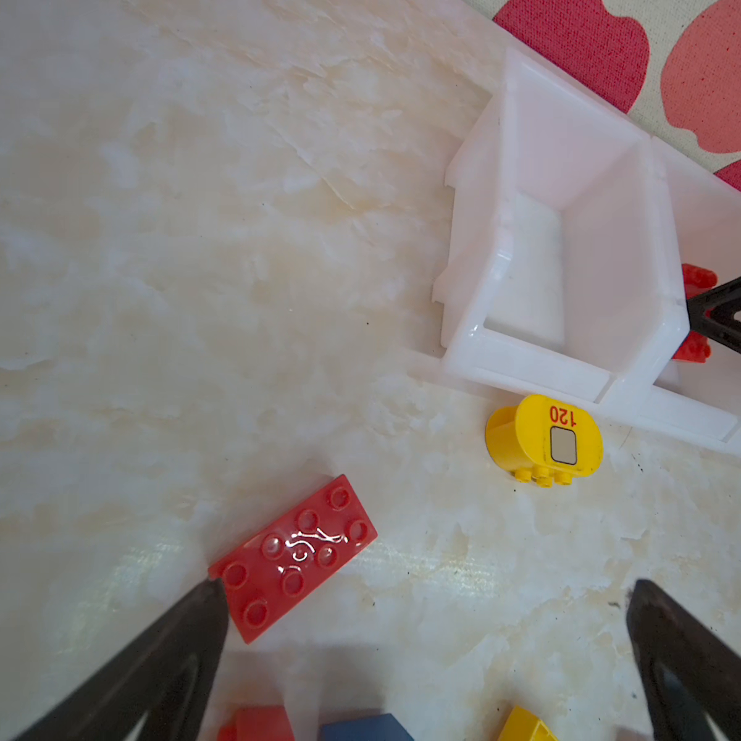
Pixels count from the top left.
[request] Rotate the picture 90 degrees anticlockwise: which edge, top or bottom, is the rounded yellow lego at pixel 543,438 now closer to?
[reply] top
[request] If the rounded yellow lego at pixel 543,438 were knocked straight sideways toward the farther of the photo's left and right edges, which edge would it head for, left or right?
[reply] left
